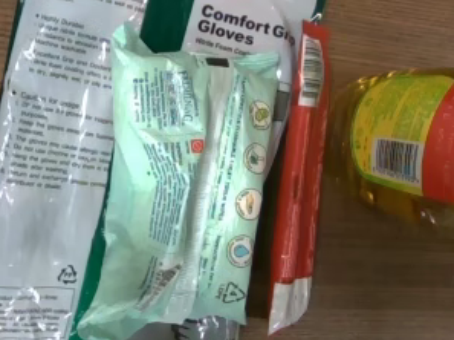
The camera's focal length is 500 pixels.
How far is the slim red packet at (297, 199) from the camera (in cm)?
23.6
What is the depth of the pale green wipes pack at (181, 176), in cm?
20.1
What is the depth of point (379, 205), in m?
0.221
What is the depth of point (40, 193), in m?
0.207
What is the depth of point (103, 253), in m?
0.217
